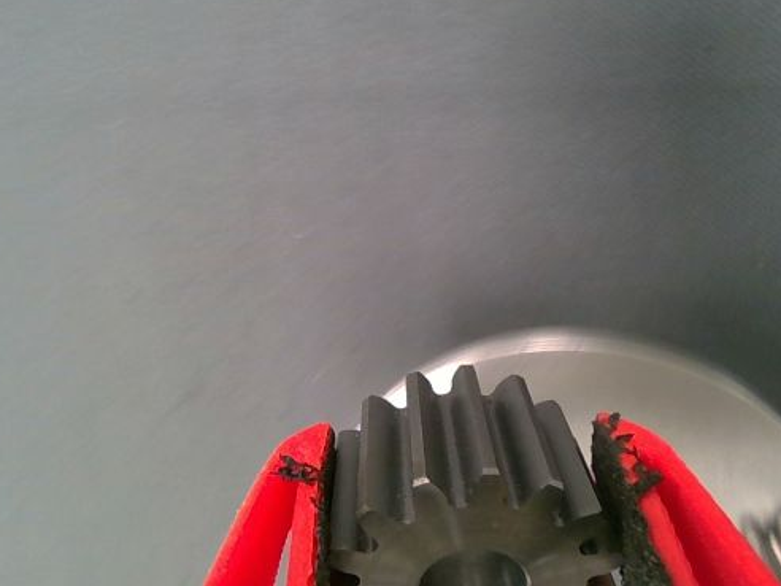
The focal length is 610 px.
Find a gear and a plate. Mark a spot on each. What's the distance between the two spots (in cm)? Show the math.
Gear: pixel (461, 529), depth ~ 7.9 cm
Plate: pixel (691, 396), depth ~ 14.5 cm
Gap across the image ~ 6.0 cm
Depth gap = 14.5 - 7.9 = 6.6 cm
Total distance = sqrt(gap across the image**2 + depth gap**2) = sqrt(6.0**2 + 6.6**2) = 8.9 cm
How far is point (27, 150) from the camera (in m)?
0.155
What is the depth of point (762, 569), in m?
0.064
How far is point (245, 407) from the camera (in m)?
0.169
